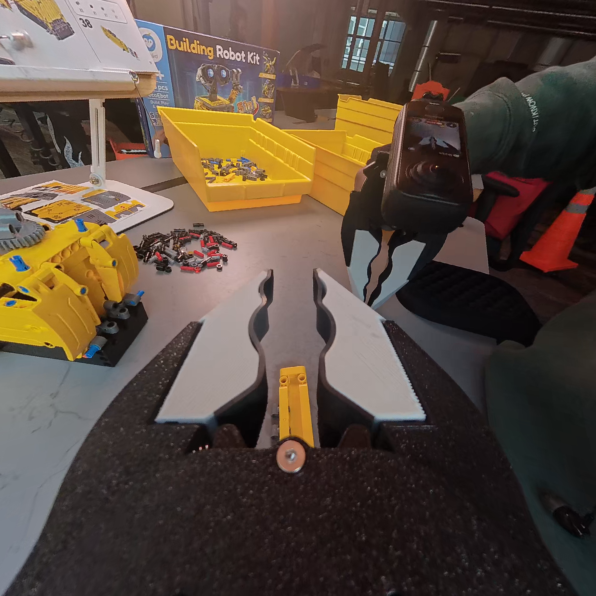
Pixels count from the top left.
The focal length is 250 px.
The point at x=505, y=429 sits 7.8 inches from the camera.
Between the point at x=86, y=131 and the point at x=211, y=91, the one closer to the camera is the point at x=211, y=91.
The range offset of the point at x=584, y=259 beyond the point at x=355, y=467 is 87.9 inches.
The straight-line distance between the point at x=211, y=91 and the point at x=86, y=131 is 100.9 inches.
